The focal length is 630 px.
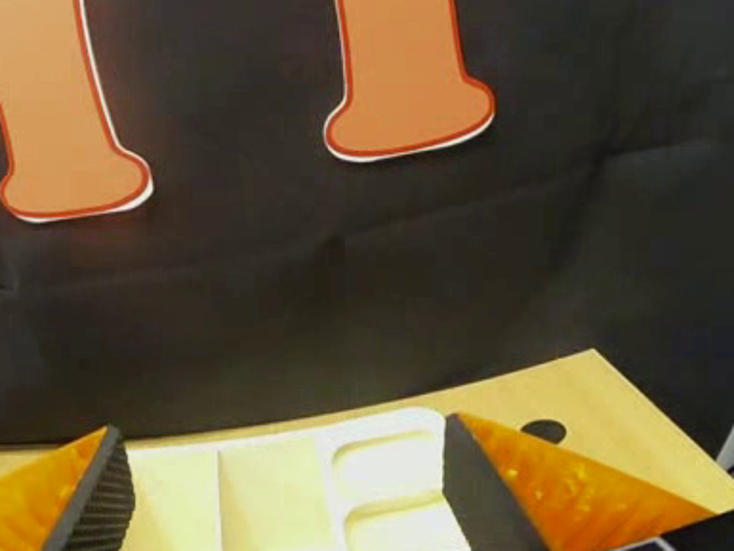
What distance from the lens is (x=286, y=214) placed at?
1.902ft

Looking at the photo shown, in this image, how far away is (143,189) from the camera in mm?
530

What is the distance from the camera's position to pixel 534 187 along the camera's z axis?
24.73 inches

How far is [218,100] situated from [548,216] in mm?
376

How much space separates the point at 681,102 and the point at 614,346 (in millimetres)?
375

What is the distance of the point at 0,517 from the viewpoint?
0.316 feet

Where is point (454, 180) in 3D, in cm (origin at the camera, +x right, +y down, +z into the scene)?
(8.9, -10.4, 60.0)

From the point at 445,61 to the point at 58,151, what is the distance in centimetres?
37.0

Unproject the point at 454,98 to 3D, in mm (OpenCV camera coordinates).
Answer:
(87, -184, 551)

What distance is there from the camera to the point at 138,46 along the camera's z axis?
461mm

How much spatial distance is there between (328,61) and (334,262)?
22.8cm

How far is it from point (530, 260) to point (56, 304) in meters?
0.517

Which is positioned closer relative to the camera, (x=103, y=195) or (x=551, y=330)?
(x=103, y=195)

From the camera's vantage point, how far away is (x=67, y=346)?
610mm

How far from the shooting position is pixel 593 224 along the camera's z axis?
26.58 inches

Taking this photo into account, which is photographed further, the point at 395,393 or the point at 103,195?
the point at 395,393

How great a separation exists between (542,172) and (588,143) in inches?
2.51

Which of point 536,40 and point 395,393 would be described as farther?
point 395,393

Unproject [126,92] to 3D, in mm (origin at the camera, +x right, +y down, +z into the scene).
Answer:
(-207, -177, 480)

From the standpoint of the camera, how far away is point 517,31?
533 millimetres

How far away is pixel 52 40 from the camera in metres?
0.434
